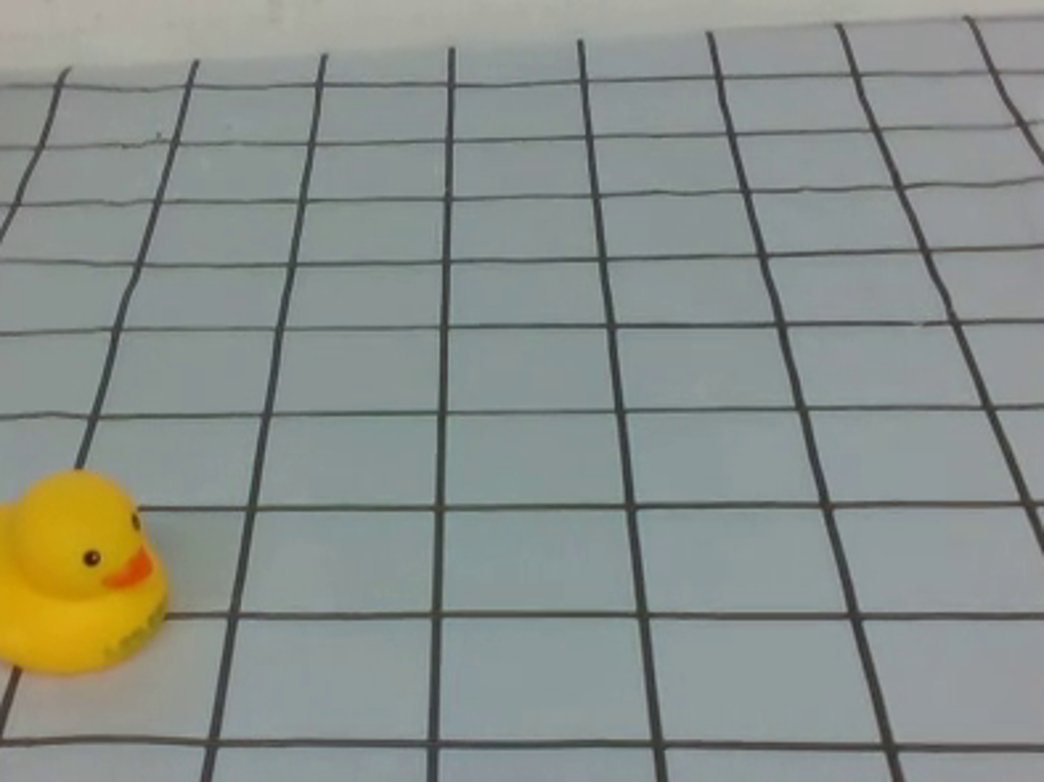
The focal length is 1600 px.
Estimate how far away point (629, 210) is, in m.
0.423
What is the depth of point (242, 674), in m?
0.304
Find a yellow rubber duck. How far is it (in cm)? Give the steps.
Location: (62, 576)
Endpoints: (21, 497), (94, 668)
Apparent size = √((94 − 21)² + (668 − 497)²) = 186 px
Physical size ≈ 3.5 cm
Distance from the camera = focal length × physical size ÷ apparent size = 1600 × 3.5 ÷ 186 = 30.1 cm
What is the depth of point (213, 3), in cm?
47.9
